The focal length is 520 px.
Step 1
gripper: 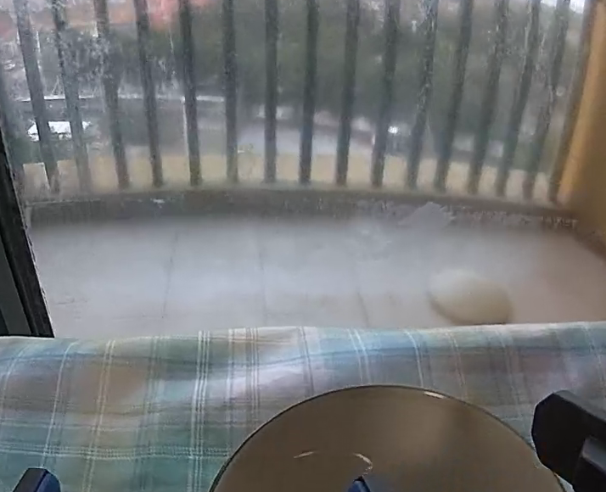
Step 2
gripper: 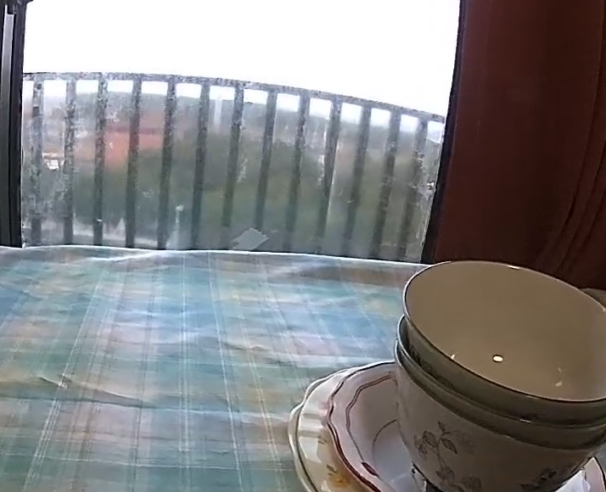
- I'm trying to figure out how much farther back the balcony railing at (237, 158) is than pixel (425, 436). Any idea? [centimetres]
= 59.6
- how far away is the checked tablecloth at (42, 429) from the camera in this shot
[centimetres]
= 27.6
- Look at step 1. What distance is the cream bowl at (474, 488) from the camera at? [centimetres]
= 16.9
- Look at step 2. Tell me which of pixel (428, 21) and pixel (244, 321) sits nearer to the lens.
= pixel (244, 321)
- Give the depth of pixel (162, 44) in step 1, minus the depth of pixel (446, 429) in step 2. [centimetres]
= 17.6
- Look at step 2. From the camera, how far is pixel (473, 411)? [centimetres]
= 19.3
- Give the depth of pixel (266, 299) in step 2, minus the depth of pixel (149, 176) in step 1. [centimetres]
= 10.7
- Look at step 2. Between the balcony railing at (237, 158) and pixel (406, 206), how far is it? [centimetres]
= 29.9
